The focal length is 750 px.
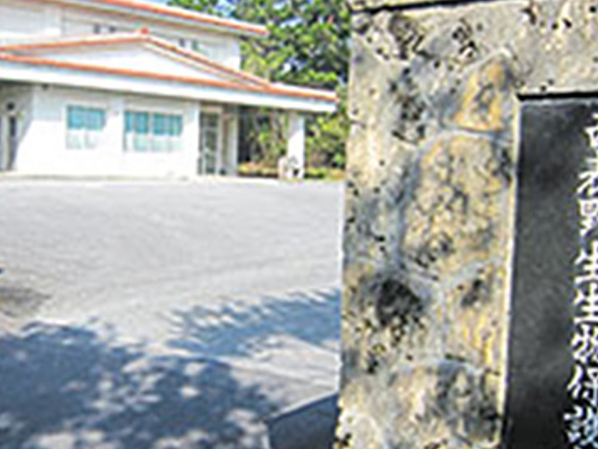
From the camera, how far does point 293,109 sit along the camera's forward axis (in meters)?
28.6

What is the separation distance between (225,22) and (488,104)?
97.9 ft

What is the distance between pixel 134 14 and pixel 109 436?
996 inches

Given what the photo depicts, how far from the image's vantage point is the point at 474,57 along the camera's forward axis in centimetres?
234

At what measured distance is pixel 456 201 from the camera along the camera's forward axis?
2.38 meters

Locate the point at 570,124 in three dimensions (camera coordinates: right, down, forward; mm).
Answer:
(743, -278, 2193)

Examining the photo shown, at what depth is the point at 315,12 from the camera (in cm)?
4309

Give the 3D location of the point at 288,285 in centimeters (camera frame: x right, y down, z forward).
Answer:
(-14, 74, 918)

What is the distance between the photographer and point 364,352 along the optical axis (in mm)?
2537

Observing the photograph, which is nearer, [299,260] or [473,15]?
[473,15]

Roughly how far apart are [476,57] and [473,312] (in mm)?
767

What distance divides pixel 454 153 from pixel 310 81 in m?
37.9

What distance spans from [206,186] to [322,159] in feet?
42.3

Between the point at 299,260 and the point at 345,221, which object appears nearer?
the point at 345,221

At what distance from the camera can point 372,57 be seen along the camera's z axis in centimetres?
252

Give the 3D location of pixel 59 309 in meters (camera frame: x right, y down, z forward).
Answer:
(-2.41, 0.86, 7.31)

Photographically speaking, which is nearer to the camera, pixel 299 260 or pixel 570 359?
pixel 570 359

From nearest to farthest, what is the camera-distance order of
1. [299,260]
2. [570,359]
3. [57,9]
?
[570,359], [299,260], [57,9]

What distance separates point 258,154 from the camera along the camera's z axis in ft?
102

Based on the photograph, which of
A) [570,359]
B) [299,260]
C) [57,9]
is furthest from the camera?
[57,9]

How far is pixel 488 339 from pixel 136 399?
3.14m

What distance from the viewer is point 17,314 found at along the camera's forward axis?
7.04 m

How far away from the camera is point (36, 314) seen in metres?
7.07
